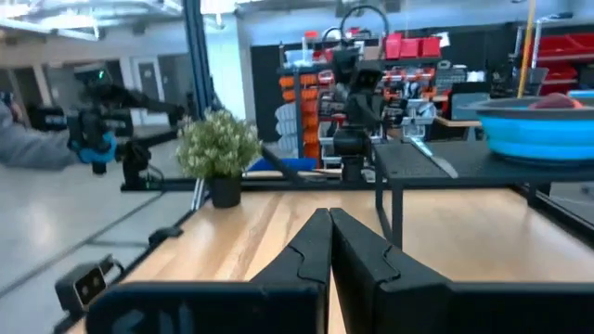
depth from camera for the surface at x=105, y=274 42.1cm.
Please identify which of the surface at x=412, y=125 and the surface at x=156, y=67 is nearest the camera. The surface at x=412, y=125.
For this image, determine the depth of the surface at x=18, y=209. 296.0cm.
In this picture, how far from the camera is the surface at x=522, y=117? 39.4cm.
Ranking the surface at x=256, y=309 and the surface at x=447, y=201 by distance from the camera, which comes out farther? The surface at x=447, y=201.
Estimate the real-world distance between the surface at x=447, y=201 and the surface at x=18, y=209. 389.4cm.
